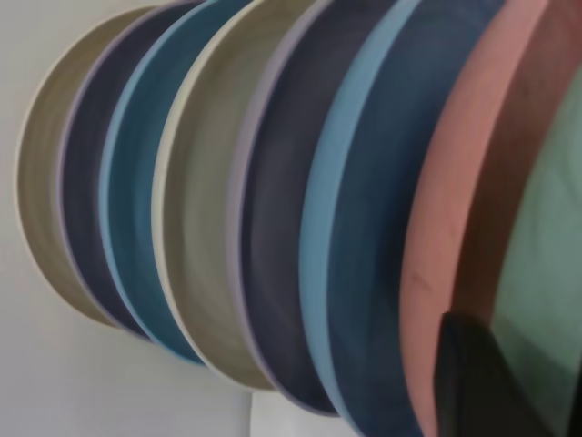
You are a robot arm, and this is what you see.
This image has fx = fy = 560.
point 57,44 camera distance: 36.6 centimetres
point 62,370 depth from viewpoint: 38.8 centimetres
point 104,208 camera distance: 24.0 centimetres
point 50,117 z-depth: 27.8 centimetres
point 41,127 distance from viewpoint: 27.6 centimetres
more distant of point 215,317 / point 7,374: Point 7,374
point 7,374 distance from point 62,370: 3.5 centimetres
